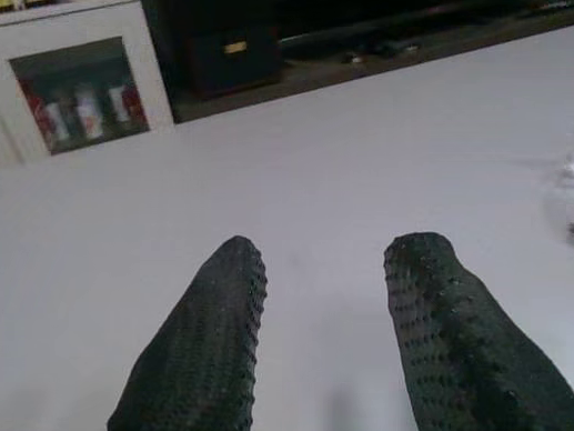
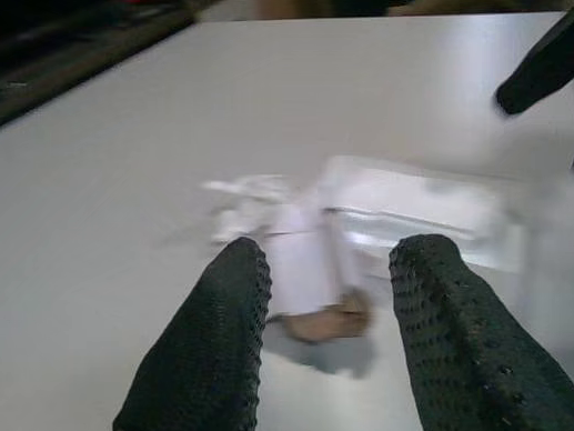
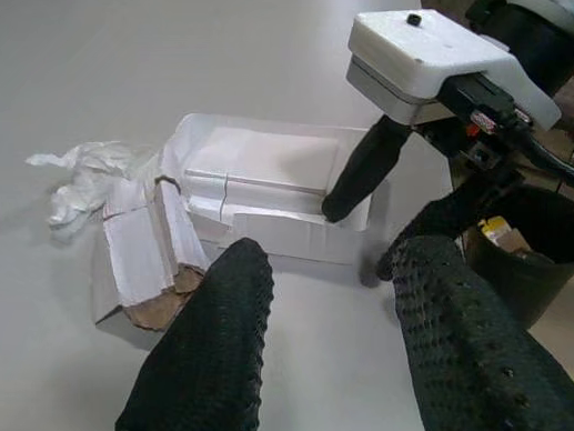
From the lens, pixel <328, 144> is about 12 inches away.
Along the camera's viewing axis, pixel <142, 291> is 9 inches out.
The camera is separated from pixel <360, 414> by 8 inches.
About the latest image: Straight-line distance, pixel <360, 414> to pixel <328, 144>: 7 inches.
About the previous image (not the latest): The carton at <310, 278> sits 10 inches from the camera.
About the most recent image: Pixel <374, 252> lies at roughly 11 inches from the camera.
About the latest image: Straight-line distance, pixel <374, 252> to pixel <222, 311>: 9 inches.
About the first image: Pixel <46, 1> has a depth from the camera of 40 inches.
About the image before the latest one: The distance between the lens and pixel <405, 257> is 4 inches.
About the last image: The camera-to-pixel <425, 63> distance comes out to 6 inches.
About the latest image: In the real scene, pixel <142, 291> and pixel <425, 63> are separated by 7 inches, point to point.
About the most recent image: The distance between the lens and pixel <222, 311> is 3 inches.
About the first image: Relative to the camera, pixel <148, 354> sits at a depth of 3 inches.
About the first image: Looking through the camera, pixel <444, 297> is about 3 inches away.
